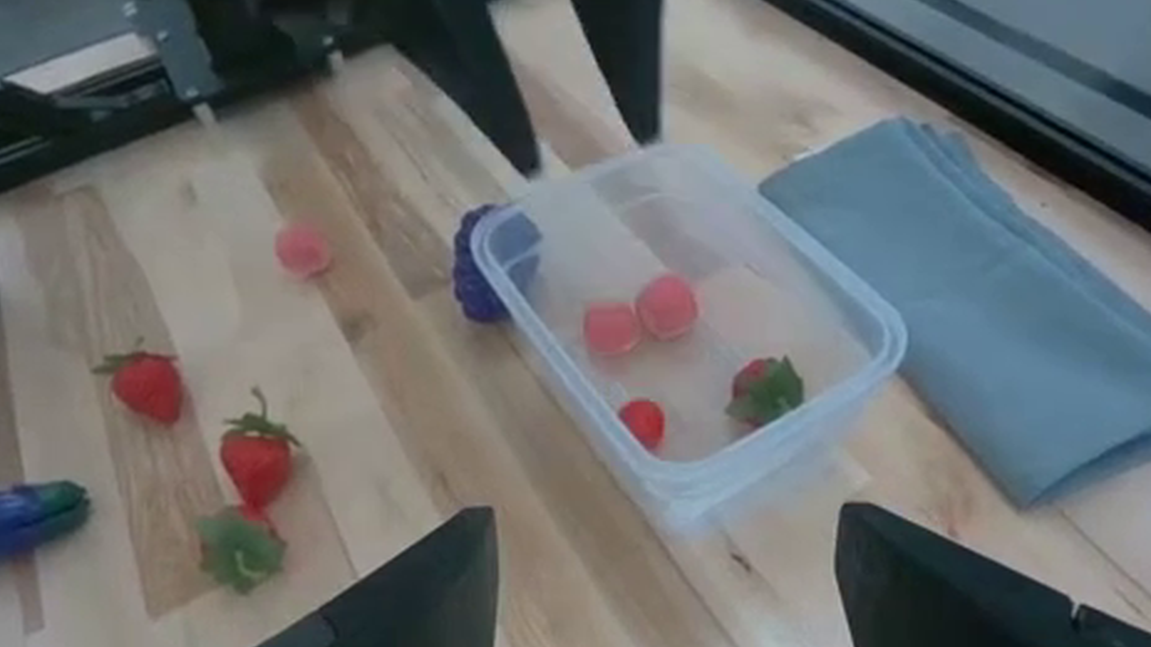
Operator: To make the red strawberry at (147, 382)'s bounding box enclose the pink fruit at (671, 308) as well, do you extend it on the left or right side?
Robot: right
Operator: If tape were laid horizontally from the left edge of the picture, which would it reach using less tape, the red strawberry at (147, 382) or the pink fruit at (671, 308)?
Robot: the red strawberry
